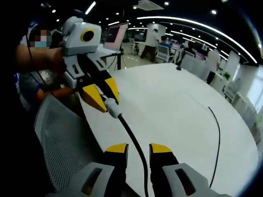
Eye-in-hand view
Input: distance camera point x=178, y=40
[cm] Digits only.
Output: 274.8
Input: Compute the depth of the gland at x=111, y=105 in camera coordinates. [cm] Digits only.
Output: 12.9
Input: Is point x=149, y=83 more remote from the camera than point x=113, y=102? (yes/no)
Output: Yes
Input: How far is the gland at x=111, y=105 from point x=113, y=102 in cm? Digits only.
Output: 0.6
Input: Which lies at a shorter distance from the camera: point x=114, y=95 or point x=69, y=139?
Output: point x=114, y=95
Input: Distance of point x=95, y=44 from the lens in cm? Digits only.
Output: 13.6
